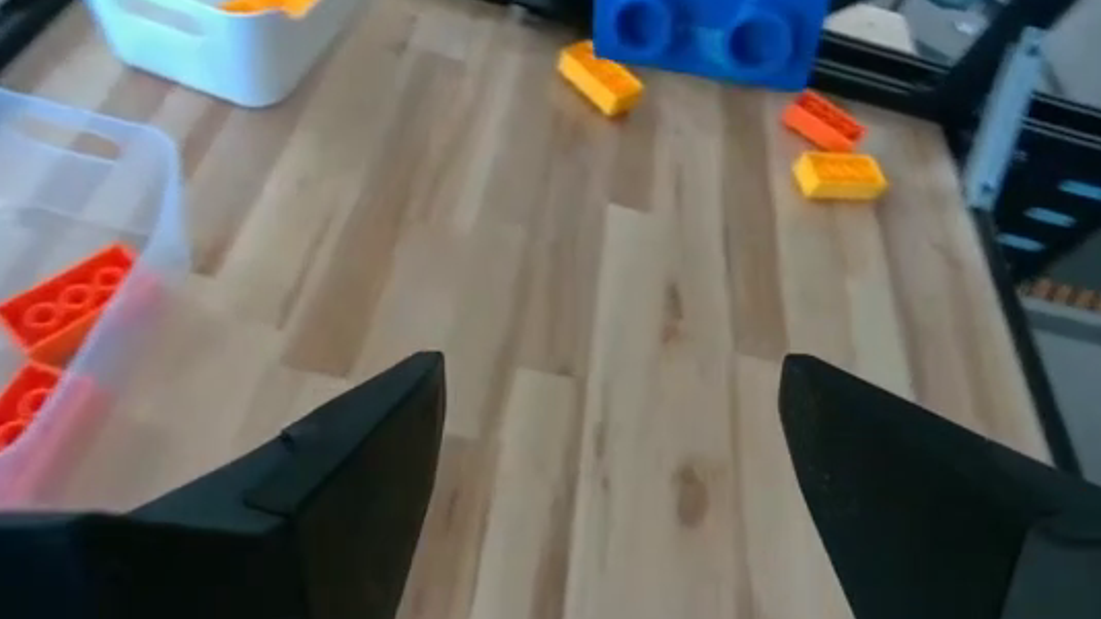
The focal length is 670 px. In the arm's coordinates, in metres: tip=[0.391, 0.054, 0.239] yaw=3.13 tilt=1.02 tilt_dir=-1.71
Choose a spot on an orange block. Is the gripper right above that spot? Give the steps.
Orange block: pixel (50, 315)
Spot straight below the gripper: below the image
Error right in the image ≈ -0.222 m
Error up in the image ≈ 0.126 m
Image right, in the arm's axes = (cos(yaw), sin(yaw)) = (cos(3.13), sin(3.13)) = (-1.000, 0.012)
Image up, in the arm's axes = (-sin(yaw), cos(yaw)) = (-0.012, -1.000)
Move = error right * image right + error up * image up = -0.222 * (-1.000, 0.012) + 0.126 * (-0.012, -1.000) = (0.220, -0.129) m
Goal = tip + move = (0.391, 0.054) + (0.220, -0.129) = (0.611, -0.075) m
Length of the move = sqrt(0.220^2 + (-0.129)^2) = 0.255 m
Lined up (within 0.02 m)? 0.255 >= 0.02, so no
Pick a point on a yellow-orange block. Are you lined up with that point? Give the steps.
Yellow-orange block: pixel (597, 77)
Spot straight below the gripper: below the image
Error right in the image ≈ 0.059 m
Error up in the image ≈ 0.388 m
Image right, in the arm's axes = (cos(yaw), sin(yaw)) = (cos(3.13), sin(3.13)) = (-1.000, 0.012)
Image up, in the arm's axes = (-sin(yaw), cos(yaw)) = (-0.012, -1.000)
Move = error right * image right + error up * image up = 0.059 * (-1.000, 0.012) + 0.388 * (-0.012, -1.000) = (-0.064, -0.387) m
Goal = tip + move = (0.391, 0.054) + (-0.064, -0.387) = (0.327, -0.333) m
Length of the move = sqrt((-0.064)^2 + (-0.387)^2) = 0.392 m
Lined up (within 0.02 m)? 0.392 >= 0.02, so no
